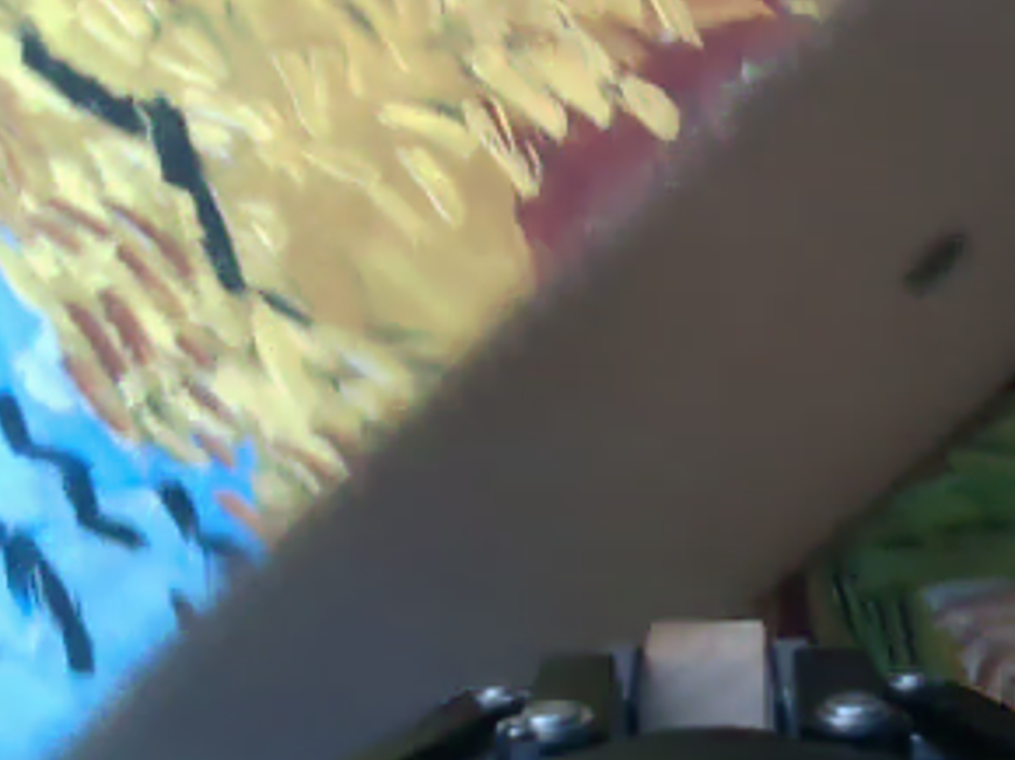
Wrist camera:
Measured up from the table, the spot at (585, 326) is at 9.2 inches.
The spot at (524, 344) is 9.6 inches above the table.
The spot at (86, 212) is 0.0 inches above the table.
